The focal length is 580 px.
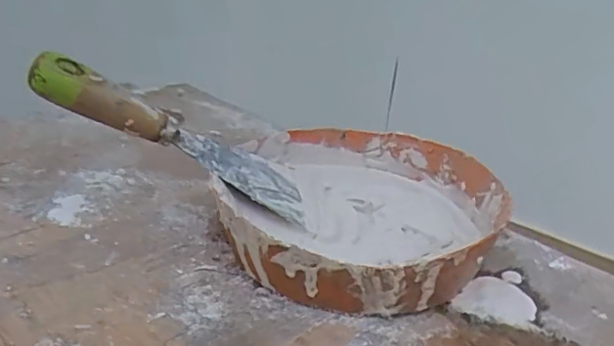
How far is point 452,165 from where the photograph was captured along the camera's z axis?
422 mm

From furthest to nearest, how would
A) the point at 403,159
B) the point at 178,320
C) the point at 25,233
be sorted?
the point at 403,159, the point at 25,233, the point at 178,320

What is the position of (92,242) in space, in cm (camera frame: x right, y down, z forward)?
(-13.2, 4.3, 36.0)

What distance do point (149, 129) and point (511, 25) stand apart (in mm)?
240

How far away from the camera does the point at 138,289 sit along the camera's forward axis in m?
0.326

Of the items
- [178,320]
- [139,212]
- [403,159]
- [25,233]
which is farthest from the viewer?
[403,159]

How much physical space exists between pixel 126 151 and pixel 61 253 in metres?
0.154

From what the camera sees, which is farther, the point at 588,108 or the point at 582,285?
the point at 588,108

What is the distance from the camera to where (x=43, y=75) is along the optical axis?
1.099 ft

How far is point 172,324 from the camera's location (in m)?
0.305

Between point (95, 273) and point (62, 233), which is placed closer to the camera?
point (95, 273)

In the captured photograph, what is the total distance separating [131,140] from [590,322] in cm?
36.8

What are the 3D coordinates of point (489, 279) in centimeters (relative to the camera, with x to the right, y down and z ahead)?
(11.5, 6.7, 36.8)

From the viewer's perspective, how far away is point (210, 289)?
0.336 m

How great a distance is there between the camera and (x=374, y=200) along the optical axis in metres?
0.423

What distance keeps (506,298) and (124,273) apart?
227 mm

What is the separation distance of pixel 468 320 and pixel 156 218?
213 millimetres

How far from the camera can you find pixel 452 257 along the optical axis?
0.310 meters

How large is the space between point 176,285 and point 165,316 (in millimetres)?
28

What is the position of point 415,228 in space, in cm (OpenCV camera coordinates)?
(7.5, 3.8, 40.5)

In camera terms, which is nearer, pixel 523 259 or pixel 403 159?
pixel 523 259

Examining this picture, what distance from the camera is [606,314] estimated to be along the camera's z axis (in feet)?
1.151

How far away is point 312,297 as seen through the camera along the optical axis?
322 millimetres
